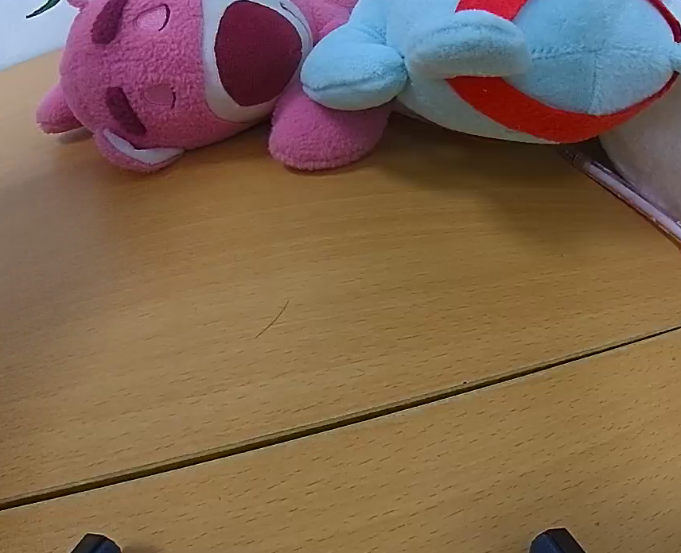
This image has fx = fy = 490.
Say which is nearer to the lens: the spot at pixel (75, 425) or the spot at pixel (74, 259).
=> The nearer to the camera, of the spot at pixel (75, 425) and the spot at pixel (74, 259), is the spot at pixel (75, 425).
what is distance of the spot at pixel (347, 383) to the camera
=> From the lens, the spot at pixel (347, 383) is about 140 millimetres away.
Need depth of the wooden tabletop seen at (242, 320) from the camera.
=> Seen from the camera, the wooden tabletop seen at (242, 320) lies at a depth of 159 millimetres.
